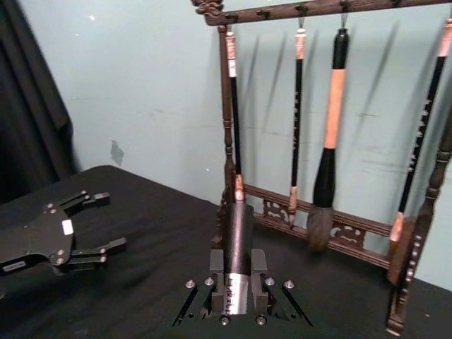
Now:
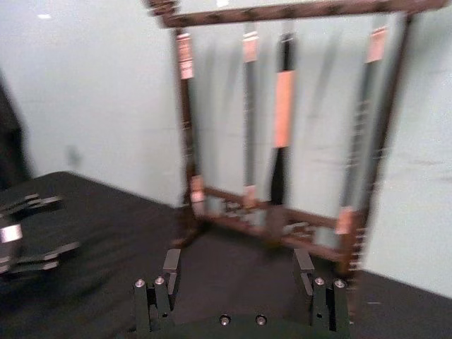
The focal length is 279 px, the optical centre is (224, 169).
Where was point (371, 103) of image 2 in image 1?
[436, 102]
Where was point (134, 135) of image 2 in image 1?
[175, 131]
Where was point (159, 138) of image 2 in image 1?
[200, 134]
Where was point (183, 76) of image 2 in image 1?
[230, 74]
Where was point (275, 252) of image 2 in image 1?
[318, 254]
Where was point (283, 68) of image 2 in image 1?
[336, 66]
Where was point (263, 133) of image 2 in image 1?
[309, 131]
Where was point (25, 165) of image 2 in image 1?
[72, 158]
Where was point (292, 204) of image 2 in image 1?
[339, 207]
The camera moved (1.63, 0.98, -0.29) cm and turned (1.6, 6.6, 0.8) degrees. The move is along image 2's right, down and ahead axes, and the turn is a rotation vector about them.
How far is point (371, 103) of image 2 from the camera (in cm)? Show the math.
Same point in image 1: (436, 102)
Lens distortion: small
Corrected for the turn = (436, 102) rotated by (-1.6, -6.6, -0.8) degrees = (387, 112)
Parallax in x = 387 − 371 = 16 px
Pixels from centre = 387 − 224 = 163 px
Depth = (focal length × move right − pixels from centre × move ahead) / parallax = (279 × 1.63 − 163 × (-0.29)) / 16 = (454.77 − (-47.27)) / 16 = 502.04 / 16 = 31.4 cm
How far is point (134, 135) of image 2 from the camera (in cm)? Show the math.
Same point in image 1: (175, 131)
Lens distortion: small
Corrected for the turn = (175, 131) rotated by (-1.6, -6.6, -0.8) degrees = (141, 139)
Parallax in x = 141 − 134 = 7 px, too small to triangulate
Depth by eye ≈ 57.5 cm
